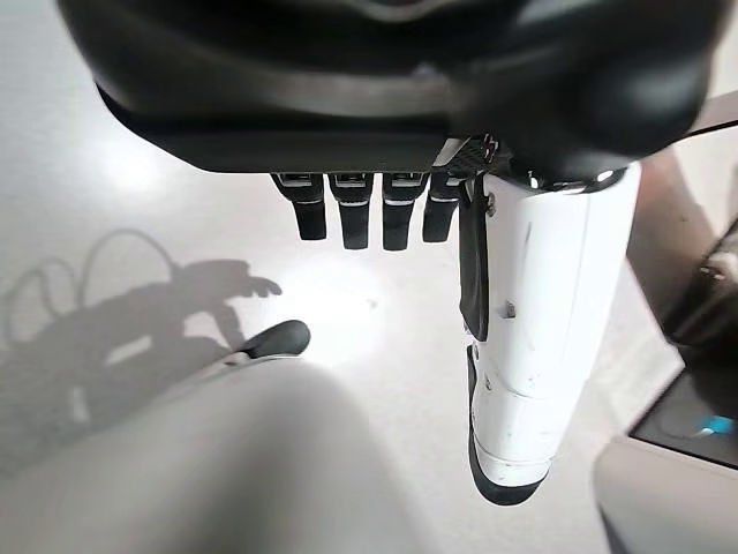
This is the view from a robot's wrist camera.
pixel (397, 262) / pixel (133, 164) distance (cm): 36
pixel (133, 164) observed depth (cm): 44
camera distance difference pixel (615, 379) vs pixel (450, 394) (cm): 18
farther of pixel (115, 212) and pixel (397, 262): pixel (397, 262)
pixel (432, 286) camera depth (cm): 59
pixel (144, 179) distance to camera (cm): 44
